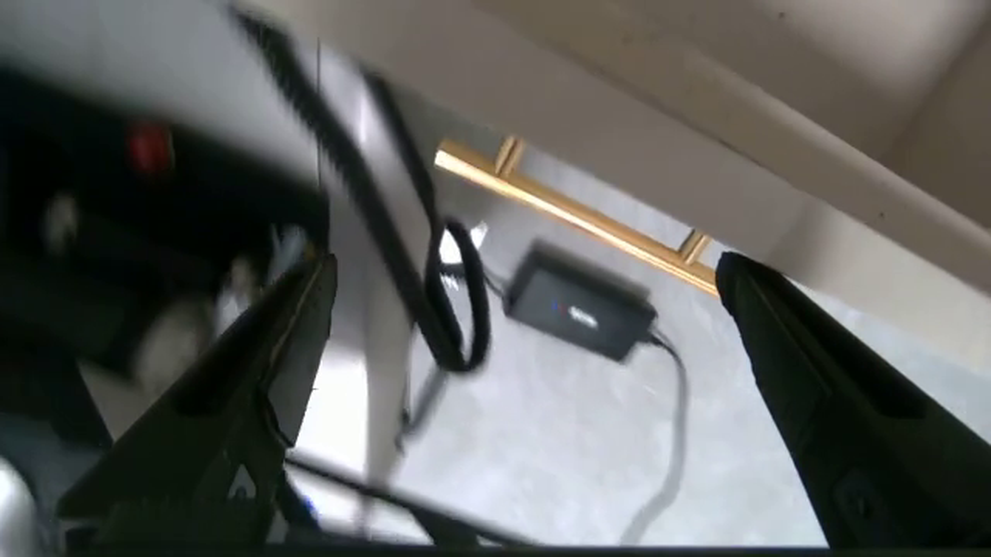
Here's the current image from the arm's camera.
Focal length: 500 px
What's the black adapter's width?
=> 13.0 centimetres
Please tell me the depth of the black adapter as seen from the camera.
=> 76.8 centimetres
